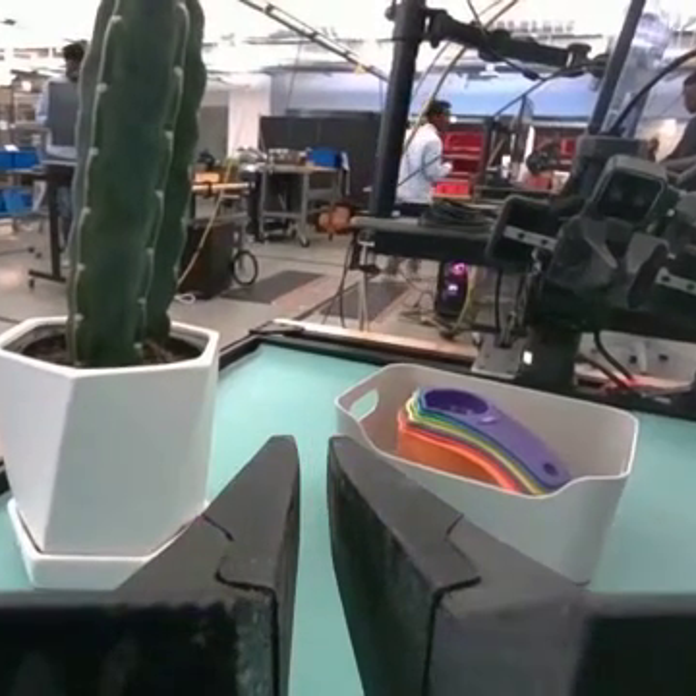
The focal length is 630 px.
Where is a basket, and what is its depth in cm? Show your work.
Location: (553, 524)
Edges: (336, 400), (618, 503)
Size in the image = sqrt((618 - 336)^2 + (503 - 400)^2) = 300 px
True size ≈ 19.1 cm
Distance from the camera = focal length * true size / size in the image = 630 * 19.1 / 300 = 40.1 cm
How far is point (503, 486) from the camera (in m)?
0.414
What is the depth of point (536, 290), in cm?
67.3
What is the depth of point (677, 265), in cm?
52.0
